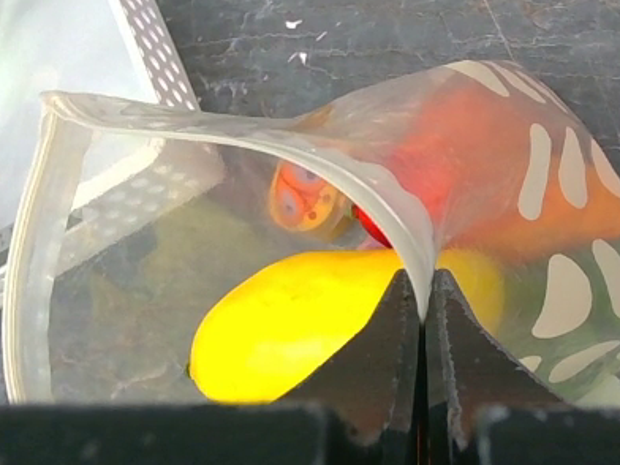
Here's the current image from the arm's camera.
is the spot at (48,326) behind the spot at (524,15) depth-wise
Answer yes or no.
no
Please report how much more distance separates the camera from the spot at (285,8) than from the spot at (51,389). (Unit: centimetres) Just the number.
19.4
What's the spatial distance between the spot at (151,87) and the spot at (147,65)? (Unit: centimetres) Just the number.
1.9
